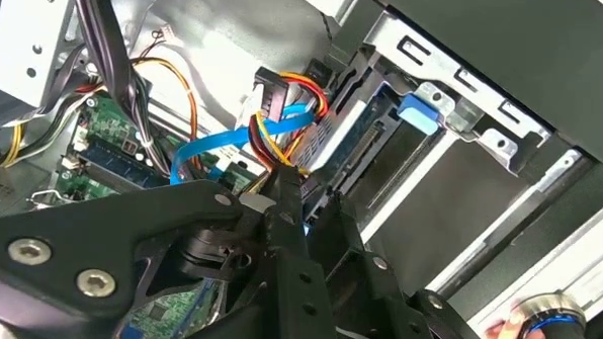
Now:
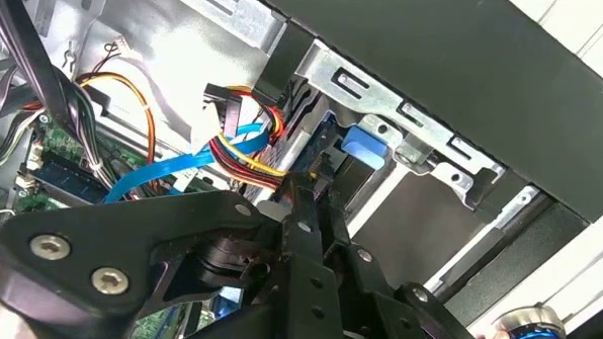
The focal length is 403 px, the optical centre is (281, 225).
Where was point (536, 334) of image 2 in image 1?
[556, 319]
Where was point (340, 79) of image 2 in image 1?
[404, 46]
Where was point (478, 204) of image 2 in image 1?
[521, 169]
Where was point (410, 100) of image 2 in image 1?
[467, 66]
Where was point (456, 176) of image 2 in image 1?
[502, 142]
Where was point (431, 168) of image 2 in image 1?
[477, 136]
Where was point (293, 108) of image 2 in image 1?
[338, 88]
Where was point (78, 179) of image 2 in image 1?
[120, 161]
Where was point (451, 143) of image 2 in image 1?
[502, 107]
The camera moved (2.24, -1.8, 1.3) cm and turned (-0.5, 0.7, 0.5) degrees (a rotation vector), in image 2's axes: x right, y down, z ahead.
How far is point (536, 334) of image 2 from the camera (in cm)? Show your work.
Same point in image 1: (556, 319)
Lens distortion: small
Corrected for the turn = (556, 319) rotated by (0.5, -0.7, -0.5) degrees = (549, 312)
Disparity in y = 312 - 334 = -22 px
Pixels from centre = 312 - 225 = 87 px
Depth = (focal length × move down - pixels from centre × move ahead) / disparity = (403 × (-1.8) - 87 × 1.3) / (-22) = (-725.4 - 113.1) / (-22) = -838.5 / (-22) = 38.1 cm
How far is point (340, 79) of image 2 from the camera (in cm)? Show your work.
Same point in image 1: (404, 46)
Lens distortion: small
Corrected for the turn = (404, 46) rotated by (0.5, -0.7, -0.5) degrees = (398, 41)
Disparity in x = 398 - 340 = 58 px
Pixels from centre = 398 - 281 = 117 px
Depth = (focal length × move right - pixels from centre × move ahead) / disparity = (403 × 2.24 - 117 × 1.3) / 58 = (902.72 - 152.1) / 58 = 750.62 / 58 = 12.9 cm
